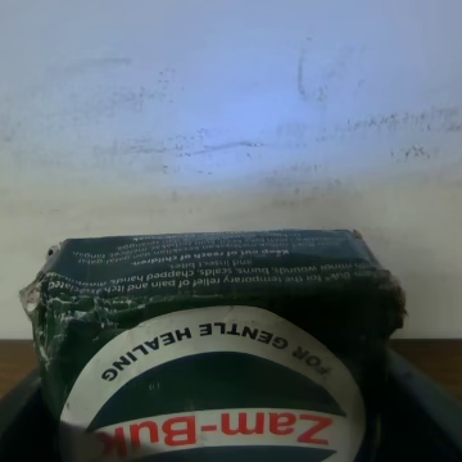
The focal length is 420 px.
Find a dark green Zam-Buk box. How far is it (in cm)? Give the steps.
Pixel: (211, 333)
Edge pixels: (35, 345), (385, 345)
Span in the image = 385 - 35 = 350 px
True span ≈ 5.7 cm
Distance = focal length * true span / span in the image = 420 * 5.7 / 350 = 6.8 cm
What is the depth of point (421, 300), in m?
0.21
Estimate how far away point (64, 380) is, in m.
0.07
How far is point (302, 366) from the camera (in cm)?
6.6
